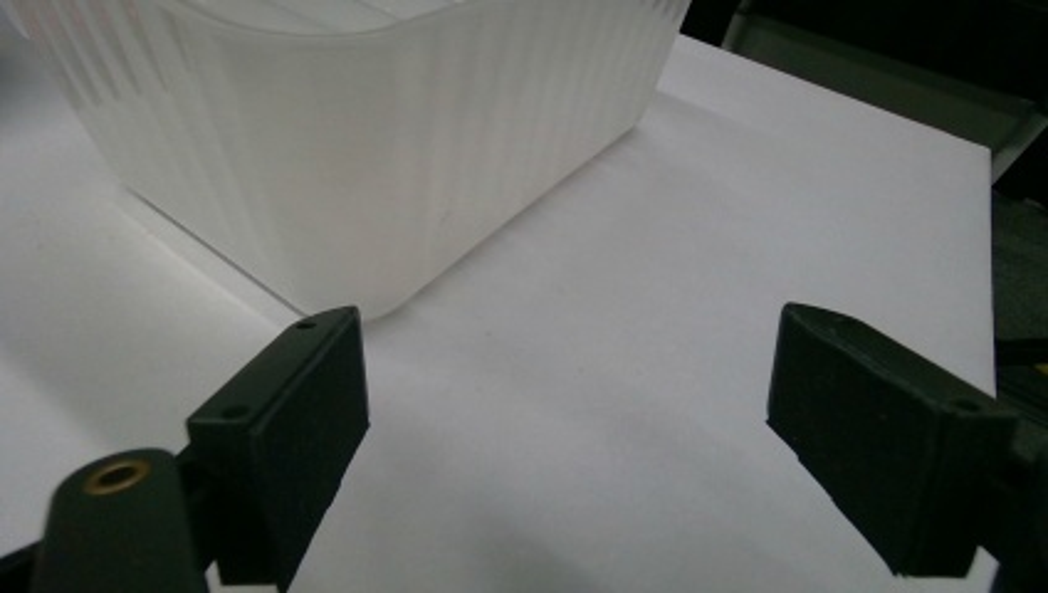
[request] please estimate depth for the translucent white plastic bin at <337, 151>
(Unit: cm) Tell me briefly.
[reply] Looks like 12.5 cm.
